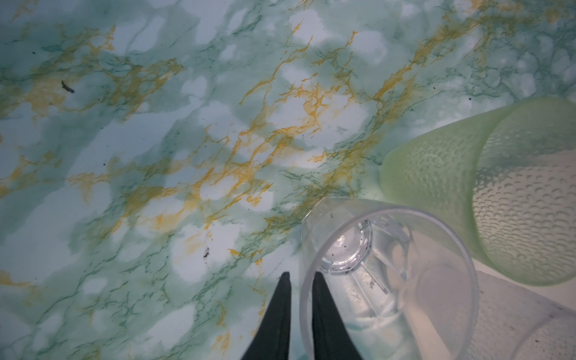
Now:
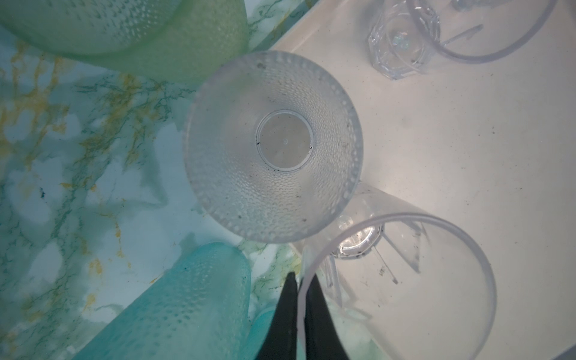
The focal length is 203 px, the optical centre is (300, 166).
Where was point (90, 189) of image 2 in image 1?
[254, 262]
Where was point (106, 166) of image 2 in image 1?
[279, 245]
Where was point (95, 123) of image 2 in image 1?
[286, 205]
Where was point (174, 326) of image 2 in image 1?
out of view
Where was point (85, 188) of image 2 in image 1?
[250, 260]
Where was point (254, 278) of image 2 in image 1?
out of view
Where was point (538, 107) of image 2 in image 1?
out of view
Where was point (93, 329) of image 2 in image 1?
out of view
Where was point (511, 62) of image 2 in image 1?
out of view
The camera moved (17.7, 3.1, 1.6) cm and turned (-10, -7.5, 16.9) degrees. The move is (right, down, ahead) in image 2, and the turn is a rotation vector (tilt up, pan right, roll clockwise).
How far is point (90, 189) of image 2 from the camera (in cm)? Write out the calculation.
In image 1: (254, 262)
Lens distortion: small, but non-square pixels can throw off triangulation
Depth ≈ 16.6 cm
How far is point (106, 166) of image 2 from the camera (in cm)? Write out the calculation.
In image 1: (279, 245)
Lens distortion: small
Corrected for the turn = (279, 245) rotated by (10, 7.5, -16.9) degrees = (323, 206)
Shift in x = 323 - 106 = 217 px
Pixels from centre = 323 - 300 = 23 px
Depth = (focal length * move right - pixels from centre * move ahead) / shift = (203 * 17.7 - 23 * 1.6) / 217 = (3593.1 - 36.8) / 217 = 3556.3 / 217 = 16.4 cm
